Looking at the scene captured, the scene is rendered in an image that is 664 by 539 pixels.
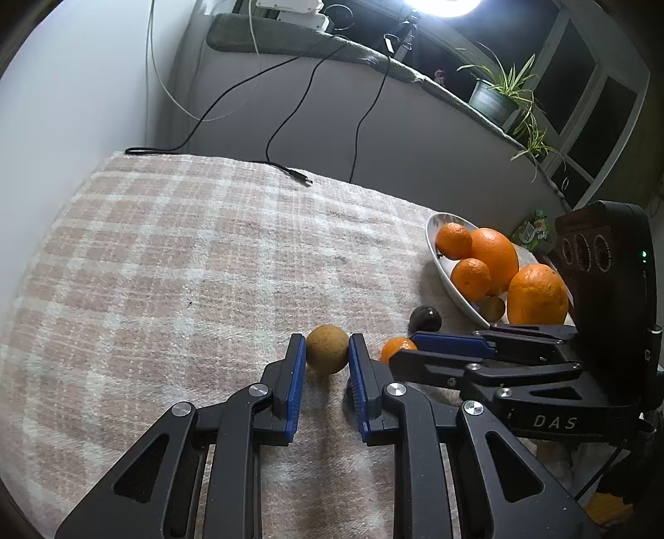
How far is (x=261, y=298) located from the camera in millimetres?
158

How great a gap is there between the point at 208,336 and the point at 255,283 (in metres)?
0.049

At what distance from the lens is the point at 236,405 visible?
0.071 m

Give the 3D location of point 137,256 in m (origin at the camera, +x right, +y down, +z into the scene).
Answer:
(-0.130, -0.013, 0.139)

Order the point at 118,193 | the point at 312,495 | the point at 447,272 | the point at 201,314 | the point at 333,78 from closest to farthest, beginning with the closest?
the point at 312,495 < the point at 201,314 < the point at 118,193 < the point at 447,272 < the point at 333,78

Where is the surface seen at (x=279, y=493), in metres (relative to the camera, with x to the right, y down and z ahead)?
(-0.023, 0.103, 0.087)

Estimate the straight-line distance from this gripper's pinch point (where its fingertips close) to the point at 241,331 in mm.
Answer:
50

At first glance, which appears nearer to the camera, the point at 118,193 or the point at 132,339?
the point at 132,339

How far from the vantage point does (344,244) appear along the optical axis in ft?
0.731

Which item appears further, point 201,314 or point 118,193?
point 118,193

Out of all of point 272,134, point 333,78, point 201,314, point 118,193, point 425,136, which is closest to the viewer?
point 201,314

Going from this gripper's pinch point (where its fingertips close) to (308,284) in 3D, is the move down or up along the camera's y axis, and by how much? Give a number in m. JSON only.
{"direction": "up", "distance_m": 0.029}

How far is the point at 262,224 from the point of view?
7.94 inches

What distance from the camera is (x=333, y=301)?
17.8 centimetres

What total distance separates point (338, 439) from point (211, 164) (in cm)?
26.8

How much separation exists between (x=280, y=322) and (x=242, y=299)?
0.091ft

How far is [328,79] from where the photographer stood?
386 millimetres

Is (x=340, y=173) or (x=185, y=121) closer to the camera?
(x=185, y=121)

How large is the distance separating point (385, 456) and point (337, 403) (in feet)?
0.144

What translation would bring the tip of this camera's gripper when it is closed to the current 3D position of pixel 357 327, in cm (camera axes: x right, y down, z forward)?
(2.1, 0.1, 4.1)

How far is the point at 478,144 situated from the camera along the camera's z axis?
0.529m

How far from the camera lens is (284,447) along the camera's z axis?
0.104m

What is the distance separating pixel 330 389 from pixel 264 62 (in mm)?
513

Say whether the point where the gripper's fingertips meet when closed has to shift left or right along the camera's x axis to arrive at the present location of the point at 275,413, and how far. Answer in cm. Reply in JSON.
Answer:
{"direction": "left", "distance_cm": 1.7}

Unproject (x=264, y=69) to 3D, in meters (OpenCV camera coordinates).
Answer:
(-0.117, -0.383, 0.347)

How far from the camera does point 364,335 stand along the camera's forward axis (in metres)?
0.170

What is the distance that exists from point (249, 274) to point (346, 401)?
0.102 meters
